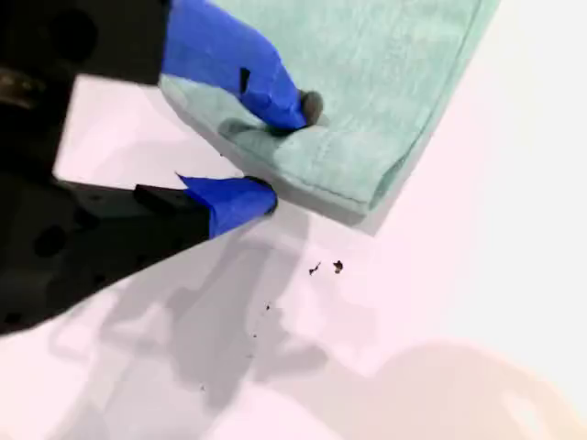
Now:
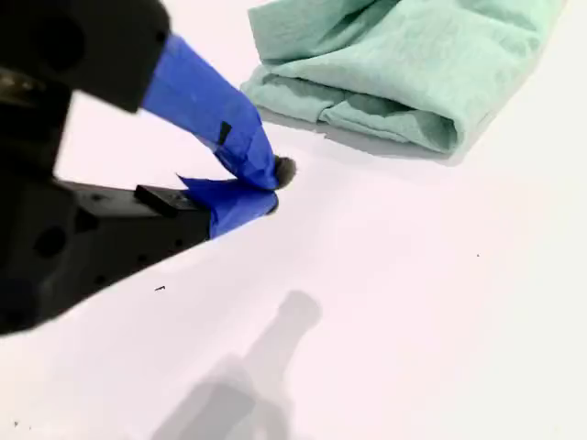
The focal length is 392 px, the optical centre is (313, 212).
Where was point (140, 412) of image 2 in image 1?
out of view
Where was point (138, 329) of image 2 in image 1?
out of view
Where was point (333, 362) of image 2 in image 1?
[97, 332]
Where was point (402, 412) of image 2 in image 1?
[148, 367]
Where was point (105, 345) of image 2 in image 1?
out of view
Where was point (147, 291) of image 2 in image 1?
out of view
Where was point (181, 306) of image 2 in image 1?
out of view
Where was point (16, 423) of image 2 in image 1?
out of view
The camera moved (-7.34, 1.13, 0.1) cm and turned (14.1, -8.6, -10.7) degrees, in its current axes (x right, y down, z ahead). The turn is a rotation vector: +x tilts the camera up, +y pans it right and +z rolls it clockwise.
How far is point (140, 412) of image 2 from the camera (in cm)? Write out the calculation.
Same point in image 1: out of view, so can't triangulate
Estimated depth ≈ 16.2 cm
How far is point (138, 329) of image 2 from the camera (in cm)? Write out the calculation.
Same point in image 1: out of view, so can't triangulate
Estimated depth ≈ 18.9 cm
